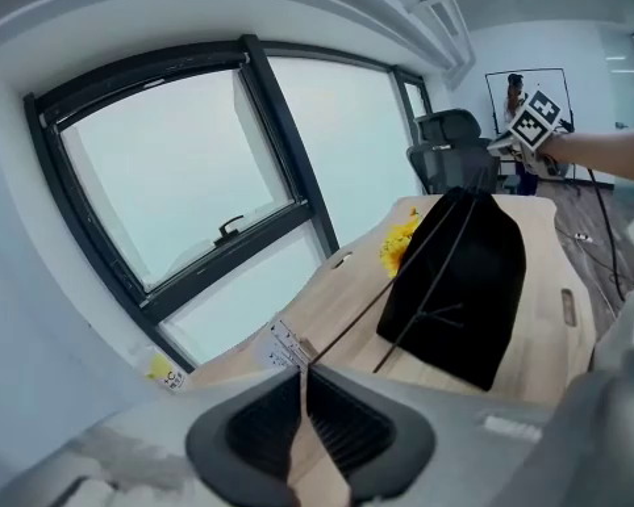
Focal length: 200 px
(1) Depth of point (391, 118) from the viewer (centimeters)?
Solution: 161.8 cm.
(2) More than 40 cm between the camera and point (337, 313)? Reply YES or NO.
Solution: YES.
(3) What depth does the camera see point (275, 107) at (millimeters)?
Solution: 765 mm.
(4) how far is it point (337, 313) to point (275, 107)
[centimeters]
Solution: 88.7 cm.
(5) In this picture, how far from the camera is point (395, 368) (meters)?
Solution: 0.326 m.
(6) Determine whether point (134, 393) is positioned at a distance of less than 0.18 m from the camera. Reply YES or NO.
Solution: NO.
